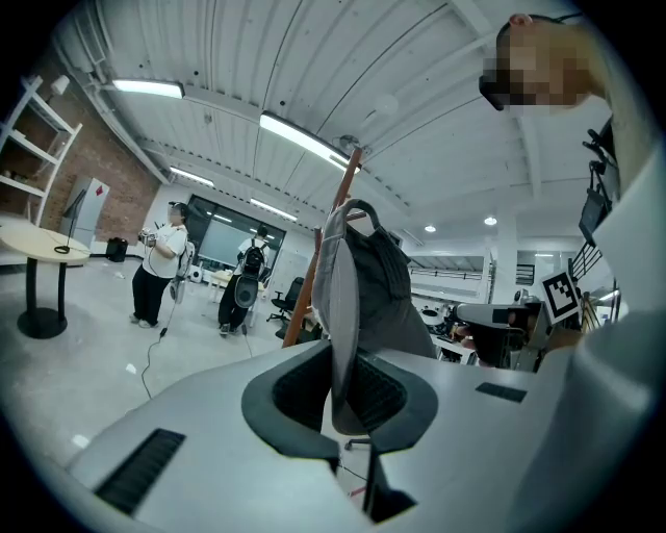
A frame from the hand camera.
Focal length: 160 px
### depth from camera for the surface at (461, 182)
155.8 centimetres.

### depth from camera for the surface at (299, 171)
248.6 centimetres.

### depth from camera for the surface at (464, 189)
164.0 centimetres.

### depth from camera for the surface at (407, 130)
122.6 centimetres.

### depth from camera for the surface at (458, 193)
174.9 centimetres.

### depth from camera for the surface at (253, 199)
332.2 centimetres.

